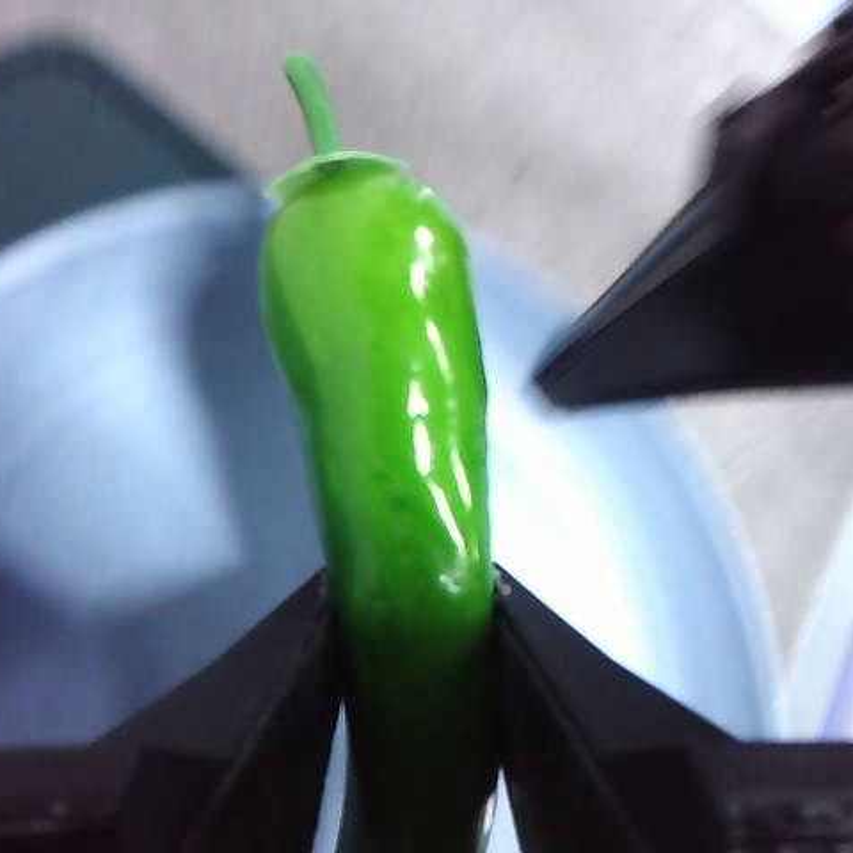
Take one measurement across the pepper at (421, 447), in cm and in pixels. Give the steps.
True span ≈ 2.4 cm
Endpoints: (313, 463), (485, 439)
Apparent span = √((485 - 313)² + (463 - 439)²) = 174 px
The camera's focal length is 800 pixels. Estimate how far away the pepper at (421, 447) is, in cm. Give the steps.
Depth = focal length · true span / apparent span = 800 · 2.4 / 174 = 11.0 cm
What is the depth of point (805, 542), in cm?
40.2
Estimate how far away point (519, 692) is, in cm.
10.1
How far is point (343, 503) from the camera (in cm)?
11.0
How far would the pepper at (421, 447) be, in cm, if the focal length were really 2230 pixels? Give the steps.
Depth = focal length · true span / apparent span = 2230 · 2.4 / 174 = 30.8 cm
